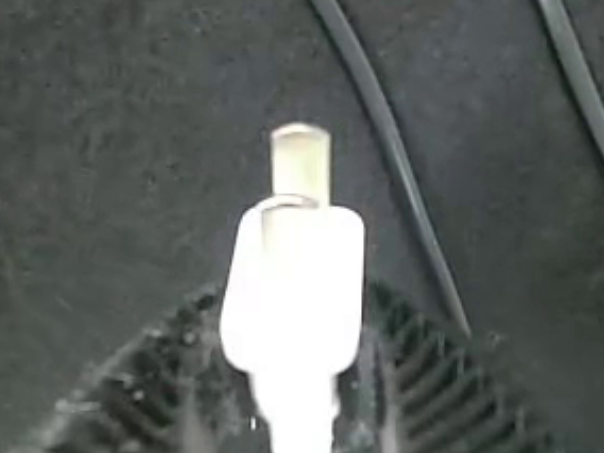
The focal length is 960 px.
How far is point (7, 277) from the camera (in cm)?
18.7
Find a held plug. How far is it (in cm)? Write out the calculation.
Pixel: (294, 290)
Endpoints: (224, 304), (363, 320)
Apparent size = √((363 - 224)² + (320 - 304)²) = 140 px
Actual size ≈ 1.7 cm
Depth = focal length · actual size / apparent size = 960 · 1.7 / 140 = 11.7 cm
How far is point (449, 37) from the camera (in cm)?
19.6
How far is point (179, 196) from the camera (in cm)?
19.1
